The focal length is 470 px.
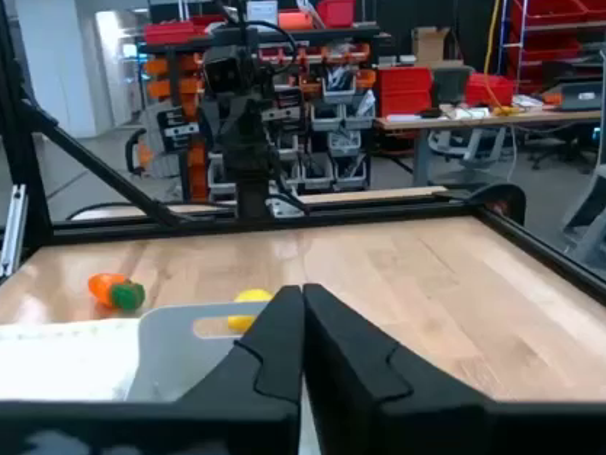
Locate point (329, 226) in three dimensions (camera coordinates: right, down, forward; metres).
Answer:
(0.040, -0.003, 0.765)

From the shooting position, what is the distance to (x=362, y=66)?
2203mm

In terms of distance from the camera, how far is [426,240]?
70.5 centimetres

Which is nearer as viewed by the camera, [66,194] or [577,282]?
[577,282]

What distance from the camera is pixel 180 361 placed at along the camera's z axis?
402 mm

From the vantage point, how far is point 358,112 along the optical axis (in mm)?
2220

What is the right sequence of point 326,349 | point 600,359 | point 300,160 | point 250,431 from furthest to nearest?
1. point 300,160
2. point 600,359
3. point 326,349
4. point 250,431

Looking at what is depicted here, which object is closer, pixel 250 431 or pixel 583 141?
pixel 250 431

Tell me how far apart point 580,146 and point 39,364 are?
13.150 feet

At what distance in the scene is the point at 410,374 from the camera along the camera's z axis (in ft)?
0.212

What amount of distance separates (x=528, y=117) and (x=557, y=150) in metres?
1.880

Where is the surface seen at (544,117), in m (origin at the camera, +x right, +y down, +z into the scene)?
(1.100, -0.511, 2.242)

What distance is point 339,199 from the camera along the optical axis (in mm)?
846

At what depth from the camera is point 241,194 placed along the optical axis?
75.4cm

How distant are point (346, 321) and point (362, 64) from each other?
227.0cm

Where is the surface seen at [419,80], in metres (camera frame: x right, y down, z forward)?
(0.556, -0.716, 2.310)

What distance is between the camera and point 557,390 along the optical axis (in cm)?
42.0

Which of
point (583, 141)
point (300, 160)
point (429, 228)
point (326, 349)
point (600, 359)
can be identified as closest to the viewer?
point (326, 349)

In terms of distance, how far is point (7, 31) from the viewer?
61.0cm

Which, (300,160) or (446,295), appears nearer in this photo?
(446,295)

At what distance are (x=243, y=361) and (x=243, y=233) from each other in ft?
2.243

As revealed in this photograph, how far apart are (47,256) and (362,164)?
5.930 ft

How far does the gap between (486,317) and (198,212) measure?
476mm
